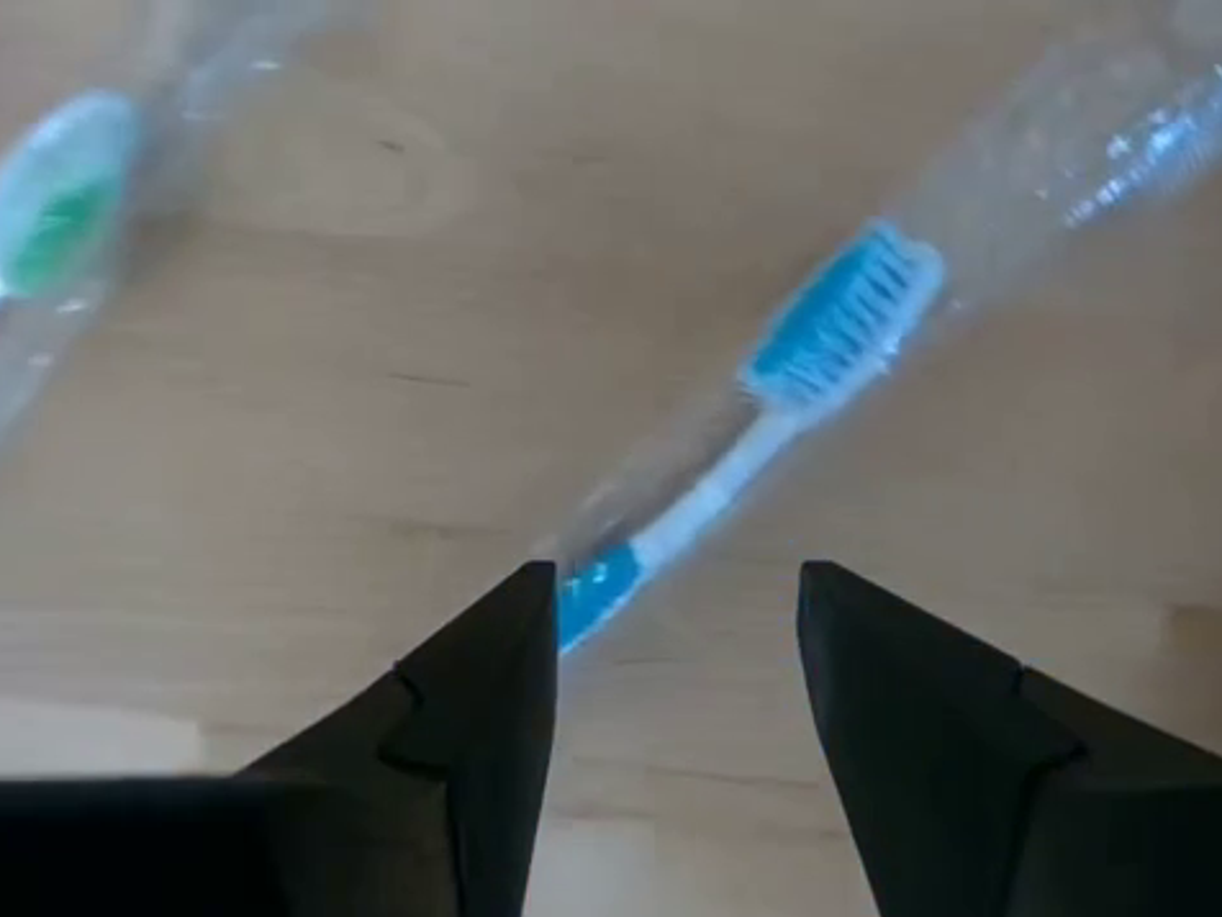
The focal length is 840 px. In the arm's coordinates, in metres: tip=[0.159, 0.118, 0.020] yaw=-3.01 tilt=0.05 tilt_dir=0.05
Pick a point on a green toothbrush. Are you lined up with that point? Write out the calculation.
Green toothbrush: at (44, 209)
Spot straight below the gripper: (682, 497)
Gap right in the image ≈ -0.094 m
Gap up in the image ≈ 0.047 m
Image right, in the arm's axes = (cos(yaw), sin(yaw)) = (cos(-3.01), sin(-3.01)) = (-0.991, -0.131)
Image up, in the arm's axes = (-sin(yaw), cos(yaw)) = (0.131, -0.991)
Move = gap right × image right + gap up × image up = -0.094 × (-0.991, -0.131) + 0.047 × (0.131, -0.991) = (0.099, -0.034) m
Target = tip + move = (0.159, 0.118) + (0.099, -0.034) = (0.258, 0.084) m
Length of the move = √(0.099² + (-0.034)²) = 0.105 m
Lined up (within 0.02 m)? 0.105 ≥ 0.02, so no
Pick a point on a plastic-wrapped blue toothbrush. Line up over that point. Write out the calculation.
Plastic-wrapped blue toothbrush: at (1141, 104)
Spot straight below the gripper: (682, 497)
Gap right in the image ≈ 0.064 m
Gap up in the image ≈ 0.061 m
Image right, in the arm's axes = (cos(yaw), sin(yaw)) = (cos(-3.01), sin(-3.01)) = (-0.991, -0.131)
Image up, in the arm's axes = (-sin(yaw), cos(yaw)) = (0.131, -0.991)
Move = gap right × image right + gap up × image up = 0.064 × (-0.991, -0.131) + 0.061 × (0.131, -0.991) = (-0.055, -0.069) m
Target = tip + move = (0.159, 0.118) + (-0.055, -0.069) = (0.104, 0.049) m
Length of the move = √((-0.055)² + (-0.069)²) = 0.088 m
Lined up to begin with (within 0.02 m)? 0.088 ≥ 0.02, so no
